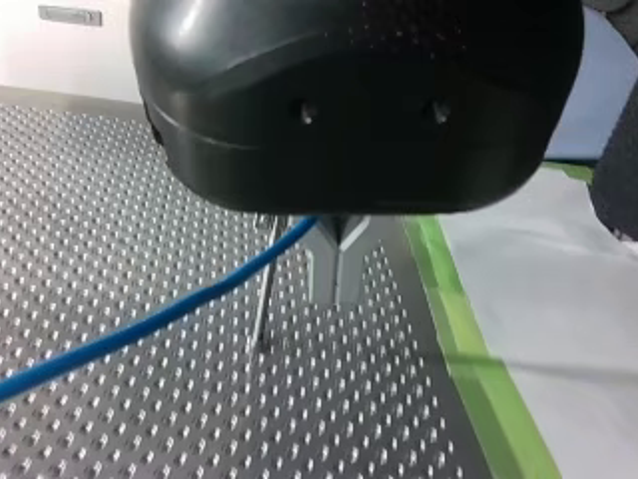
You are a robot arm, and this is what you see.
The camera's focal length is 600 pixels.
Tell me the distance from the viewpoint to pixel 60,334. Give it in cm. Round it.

It's 43 cm away.

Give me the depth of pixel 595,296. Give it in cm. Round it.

About 63 cm.

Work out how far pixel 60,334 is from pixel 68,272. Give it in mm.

Close to 75 mm.

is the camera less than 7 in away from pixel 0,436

no

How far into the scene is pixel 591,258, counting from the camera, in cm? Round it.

Its depth is about 70 cm.

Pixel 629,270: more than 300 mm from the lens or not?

yes

